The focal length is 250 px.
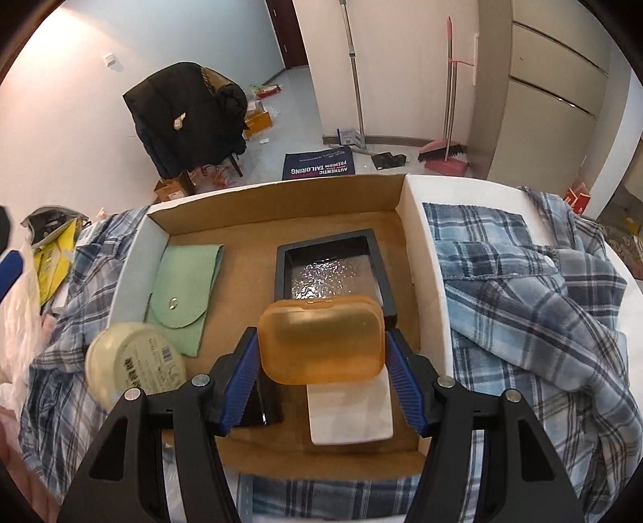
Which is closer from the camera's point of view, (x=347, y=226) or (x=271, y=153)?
(x=347, y=226)

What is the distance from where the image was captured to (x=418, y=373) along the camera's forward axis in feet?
0.258

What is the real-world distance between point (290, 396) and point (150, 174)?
201.9 centimetres

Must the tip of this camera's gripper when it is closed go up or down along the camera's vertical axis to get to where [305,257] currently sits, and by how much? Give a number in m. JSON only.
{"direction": "up", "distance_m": 0.044}

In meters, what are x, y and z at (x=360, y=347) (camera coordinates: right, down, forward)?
(0.018, 0.035, 0.106)

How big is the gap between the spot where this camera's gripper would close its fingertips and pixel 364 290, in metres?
0.039

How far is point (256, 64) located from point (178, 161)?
2.408m

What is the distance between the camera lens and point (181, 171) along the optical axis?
124.7 centimetres

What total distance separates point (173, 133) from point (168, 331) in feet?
4.302

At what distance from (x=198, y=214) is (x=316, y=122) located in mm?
1910

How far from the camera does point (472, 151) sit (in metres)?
1.104

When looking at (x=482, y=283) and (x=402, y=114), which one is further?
(x=402, y=114)

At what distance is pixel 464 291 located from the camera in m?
0.151

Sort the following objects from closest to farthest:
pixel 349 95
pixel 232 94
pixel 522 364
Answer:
1. pixel 522 364
2. pixel 232 94
3. pixel 349 95

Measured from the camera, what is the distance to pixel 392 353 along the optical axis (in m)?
0.100

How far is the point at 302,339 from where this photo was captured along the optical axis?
0.108 m

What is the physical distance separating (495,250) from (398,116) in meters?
1.416

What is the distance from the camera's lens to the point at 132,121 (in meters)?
1.151

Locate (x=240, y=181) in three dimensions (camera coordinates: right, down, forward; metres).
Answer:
(-0.525, -0.576, 1.502)

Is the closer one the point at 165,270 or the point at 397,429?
the point at 397,429

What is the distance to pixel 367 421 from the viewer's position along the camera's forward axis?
0.110m

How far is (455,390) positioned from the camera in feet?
0.217

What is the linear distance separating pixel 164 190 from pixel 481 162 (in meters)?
1.974

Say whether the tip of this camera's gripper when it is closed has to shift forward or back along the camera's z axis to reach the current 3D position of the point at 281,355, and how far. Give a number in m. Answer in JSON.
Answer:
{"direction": "back", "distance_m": 0.023}

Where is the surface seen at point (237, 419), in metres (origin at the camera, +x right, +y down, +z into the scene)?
(-0.029, 0.053, 0.072)

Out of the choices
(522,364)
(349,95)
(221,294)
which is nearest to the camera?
(522,364)

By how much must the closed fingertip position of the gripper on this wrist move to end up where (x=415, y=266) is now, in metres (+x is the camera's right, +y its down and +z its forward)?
(0.061, -0.038, 0.024)
